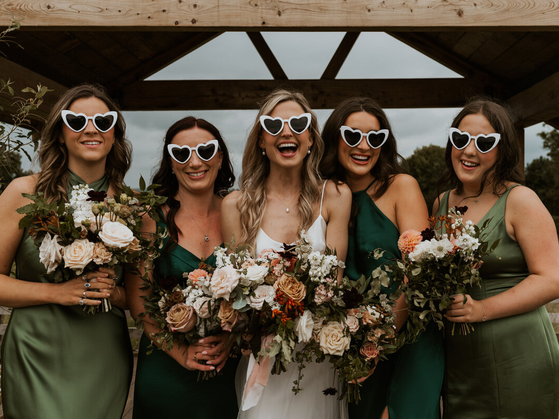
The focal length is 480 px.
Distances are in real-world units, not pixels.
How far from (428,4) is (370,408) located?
9.13ft

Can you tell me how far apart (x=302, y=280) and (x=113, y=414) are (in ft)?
4.28

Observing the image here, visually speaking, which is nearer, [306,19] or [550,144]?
[306,19]

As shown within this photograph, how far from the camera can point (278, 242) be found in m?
2.85

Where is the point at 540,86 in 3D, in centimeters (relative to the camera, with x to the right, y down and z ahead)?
(304, -144, 568)

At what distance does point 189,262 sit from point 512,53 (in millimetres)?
5246

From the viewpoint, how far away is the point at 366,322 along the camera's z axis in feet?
7.91

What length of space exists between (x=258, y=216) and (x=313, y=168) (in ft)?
1.53

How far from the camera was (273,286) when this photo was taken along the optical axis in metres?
2.29

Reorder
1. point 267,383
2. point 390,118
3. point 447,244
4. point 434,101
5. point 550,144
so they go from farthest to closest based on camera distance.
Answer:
point 550,144 > point 434,101 > point 390,118 > point 267,383 > point 447,244

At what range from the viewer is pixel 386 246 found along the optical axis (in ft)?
9.47

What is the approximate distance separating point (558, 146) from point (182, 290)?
24.1m

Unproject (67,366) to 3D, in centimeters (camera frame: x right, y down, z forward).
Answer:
(-109, 81, 247)

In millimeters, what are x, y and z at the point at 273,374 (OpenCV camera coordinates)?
(-35, 900, 2623)

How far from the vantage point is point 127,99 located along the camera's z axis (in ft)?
22.0

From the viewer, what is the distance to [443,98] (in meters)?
6.78

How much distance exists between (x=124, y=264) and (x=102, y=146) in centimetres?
67

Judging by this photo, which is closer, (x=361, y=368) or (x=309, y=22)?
(x=361, y=368)

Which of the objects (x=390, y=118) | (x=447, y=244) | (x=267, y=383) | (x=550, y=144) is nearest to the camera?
(x=447, y=244)

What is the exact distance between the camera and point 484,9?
3504 millimetres

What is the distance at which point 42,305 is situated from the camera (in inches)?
98.4

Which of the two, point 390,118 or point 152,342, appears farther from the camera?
point 390,118

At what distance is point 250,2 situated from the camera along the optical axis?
3442 mm
